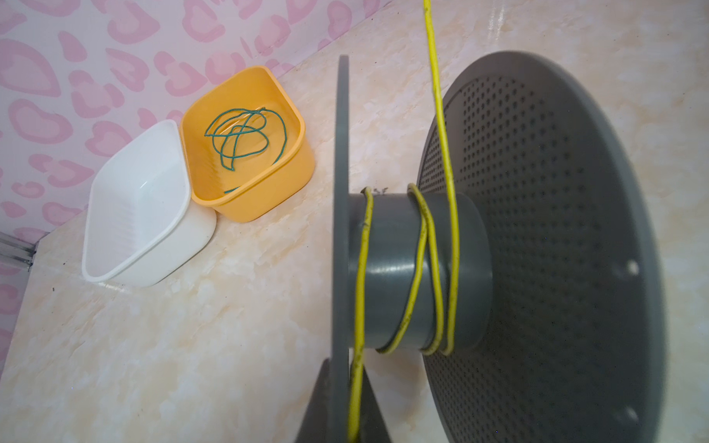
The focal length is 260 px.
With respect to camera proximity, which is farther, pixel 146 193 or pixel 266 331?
pixel 146 193

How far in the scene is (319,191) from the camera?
1.124 feet

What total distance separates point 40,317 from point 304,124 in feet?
1.625

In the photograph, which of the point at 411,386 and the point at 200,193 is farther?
the point at 200,193

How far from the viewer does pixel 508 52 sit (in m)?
0.097

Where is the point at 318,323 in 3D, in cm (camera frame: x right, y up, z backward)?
(-3.7, -9.6, -26.0)

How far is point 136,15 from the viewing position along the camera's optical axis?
39.0 centimetres

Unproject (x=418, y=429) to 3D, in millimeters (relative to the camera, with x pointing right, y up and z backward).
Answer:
(48, -148, -198)

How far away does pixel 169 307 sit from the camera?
31.8 centimetres

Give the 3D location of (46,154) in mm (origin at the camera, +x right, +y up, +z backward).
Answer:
(-548, 112, -434)

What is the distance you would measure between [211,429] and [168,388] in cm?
7.4

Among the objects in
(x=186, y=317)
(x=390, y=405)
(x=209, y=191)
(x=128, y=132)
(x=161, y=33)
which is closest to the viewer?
(x=390, y=405)

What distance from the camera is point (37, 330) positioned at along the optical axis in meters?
0.364

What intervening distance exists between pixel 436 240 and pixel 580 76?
1.141 ft

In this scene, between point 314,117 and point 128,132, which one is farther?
point 128,132

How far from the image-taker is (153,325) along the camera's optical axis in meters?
0.312

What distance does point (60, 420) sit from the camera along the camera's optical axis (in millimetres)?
283

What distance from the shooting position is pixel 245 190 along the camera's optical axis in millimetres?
294

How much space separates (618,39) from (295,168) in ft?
1.345

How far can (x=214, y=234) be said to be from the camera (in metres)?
0.357

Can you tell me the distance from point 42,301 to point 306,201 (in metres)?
0.466

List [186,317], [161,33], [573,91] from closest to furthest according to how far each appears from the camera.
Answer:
[573,91] < [186,317] < [161,33]
